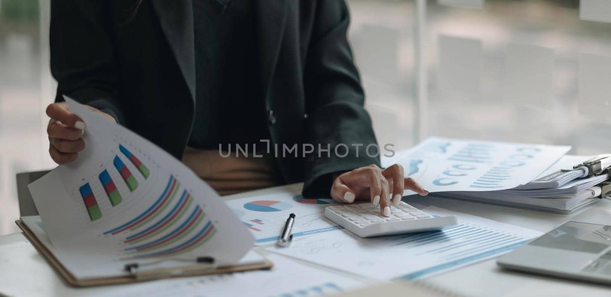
What's the span of the clipboard clip at pixel (171, 271) along its longest direction? -> about 9.0 cm
How far would I have to move to get from the white calculator at pixel (383, 224) to the wooden clipboard at pixel (121, 278) in a straight line? -> about 30.3 cm
Estimate depth: the wooden clipboard at pixel (121, 278). -> about 80.2 cm
